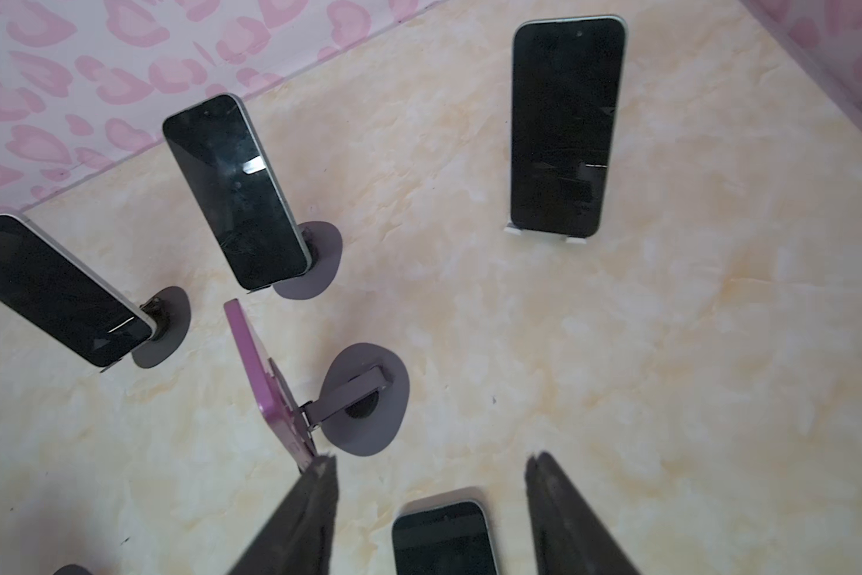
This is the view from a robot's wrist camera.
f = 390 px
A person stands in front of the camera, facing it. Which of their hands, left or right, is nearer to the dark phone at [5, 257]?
Right.
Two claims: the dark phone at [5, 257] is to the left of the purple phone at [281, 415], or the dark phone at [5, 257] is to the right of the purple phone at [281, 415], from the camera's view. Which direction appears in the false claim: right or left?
Right.
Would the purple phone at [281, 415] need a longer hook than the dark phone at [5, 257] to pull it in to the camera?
No.
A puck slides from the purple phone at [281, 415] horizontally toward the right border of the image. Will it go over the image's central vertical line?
Yes.
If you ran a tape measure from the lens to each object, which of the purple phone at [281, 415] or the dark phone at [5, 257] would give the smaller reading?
The purple phone.
